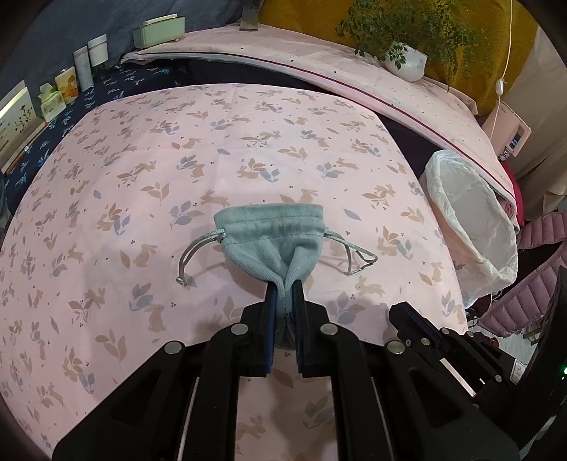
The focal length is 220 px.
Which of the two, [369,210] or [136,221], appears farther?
[369,210]

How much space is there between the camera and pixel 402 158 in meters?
0.29

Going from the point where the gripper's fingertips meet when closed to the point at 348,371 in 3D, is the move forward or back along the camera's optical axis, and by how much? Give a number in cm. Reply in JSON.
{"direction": "back", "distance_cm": 7.4}

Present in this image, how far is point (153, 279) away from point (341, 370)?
16.0 cm

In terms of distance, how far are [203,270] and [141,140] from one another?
0.22m

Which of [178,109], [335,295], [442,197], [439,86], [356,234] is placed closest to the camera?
[335,295]

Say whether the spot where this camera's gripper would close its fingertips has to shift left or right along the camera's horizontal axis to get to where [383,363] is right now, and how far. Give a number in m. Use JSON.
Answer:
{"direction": "right", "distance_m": 0.037}

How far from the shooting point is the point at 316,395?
0.12m

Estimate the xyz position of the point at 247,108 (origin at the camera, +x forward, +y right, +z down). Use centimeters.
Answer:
(30.3, -5.8, -19.1)

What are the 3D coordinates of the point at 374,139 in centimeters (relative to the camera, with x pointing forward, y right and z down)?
(30.3, 14.2, -14.3)

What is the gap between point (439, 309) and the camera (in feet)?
0.55

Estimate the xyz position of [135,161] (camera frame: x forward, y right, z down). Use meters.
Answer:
(0.215, -0.184, -0.085)

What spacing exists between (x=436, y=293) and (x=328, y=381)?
14.0 centimetres

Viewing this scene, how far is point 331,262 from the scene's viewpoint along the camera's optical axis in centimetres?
18.4

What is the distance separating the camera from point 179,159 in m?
0.23

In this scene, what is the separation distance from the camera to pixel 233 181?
216mm

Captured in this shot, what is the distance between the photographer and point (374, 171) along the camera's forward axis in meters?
0.26

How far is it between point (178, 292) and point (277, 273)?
0.09 meters

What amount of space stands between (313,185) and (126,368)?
0.813ft

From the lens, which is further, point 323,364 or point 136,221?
point 136,221

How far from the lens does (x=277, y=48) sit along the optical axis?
477mm

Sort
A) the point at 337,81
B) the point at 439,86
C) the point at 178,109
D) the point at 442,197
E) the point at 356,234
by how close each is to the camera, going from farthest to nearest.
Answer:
1. the point at 439,86
2. the point at 337,81
3. the point at 178,109
4. the point at 442,197
5. the point at 356,234

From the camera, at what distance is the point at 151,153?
225 millimetres

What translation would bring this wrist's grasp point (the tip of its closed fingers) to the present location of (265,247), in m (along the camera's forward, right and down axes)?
(0.002, -0.011, -0.024)

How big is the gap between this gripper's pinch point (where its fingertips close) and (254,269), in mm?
22

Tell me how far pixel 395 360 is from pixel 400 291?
0.452 ft

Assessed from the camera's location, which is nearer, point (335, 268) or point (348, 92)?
point (335, 268)
